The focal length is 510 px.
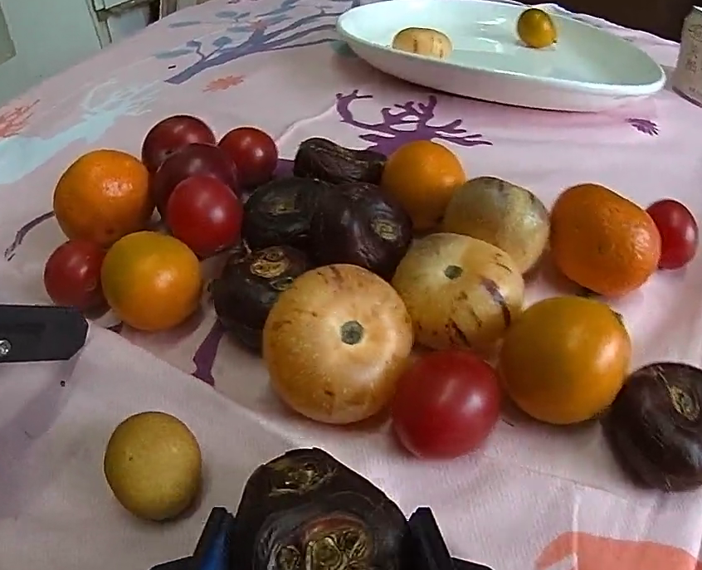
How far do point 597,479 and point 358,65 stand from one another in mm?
337

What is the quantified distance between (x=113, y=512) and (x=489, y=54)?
1.369 ft

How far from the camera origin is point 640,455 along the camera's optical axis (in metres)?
0.120

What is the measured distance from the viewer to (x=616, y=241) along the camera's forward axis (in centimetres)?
16.3

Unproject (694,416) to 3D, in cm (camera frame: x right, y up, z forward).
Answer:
(10.0, -3.2, 12.0)

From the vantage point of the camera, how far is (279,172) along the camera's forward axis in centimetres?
25.7

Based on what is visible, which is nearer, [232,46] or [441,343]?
[441,343]

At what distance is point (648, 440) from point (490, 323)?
5.7 cm

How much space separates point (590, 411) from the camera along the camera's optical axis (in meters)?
0.128

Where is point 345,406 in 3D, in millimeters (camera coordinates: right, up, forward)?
(-1, -32, 131)

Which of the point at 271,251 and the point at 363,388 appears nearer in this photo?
the point at 363,388

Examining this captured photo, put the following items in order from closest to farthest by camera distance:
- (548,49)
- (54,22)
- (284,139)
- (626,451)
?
(626,451), (284,139), (548,49), (54,22)

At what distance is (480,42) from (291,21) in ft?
0.687

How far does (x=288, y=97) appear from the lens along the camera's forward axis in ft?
1.083

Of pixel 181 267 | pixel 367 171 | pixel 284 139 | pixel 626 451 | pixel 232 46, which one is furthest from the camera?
pixel 232 46

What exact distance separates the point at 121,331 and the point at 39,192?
16.2cm

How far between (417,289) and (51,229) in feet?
0.669

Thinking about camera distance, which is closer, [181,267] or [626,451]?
[626,451]

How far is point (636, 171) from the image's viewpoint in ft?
0.848

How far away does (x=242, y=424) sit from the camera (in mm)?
143

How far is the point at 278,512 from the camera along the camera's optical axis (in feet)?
0.321

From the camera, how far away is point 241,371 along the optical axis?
0.164 m

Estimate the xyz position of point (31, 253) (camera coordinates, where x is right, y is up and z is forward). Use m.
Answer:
(-0.162, 0.024, 0.227)
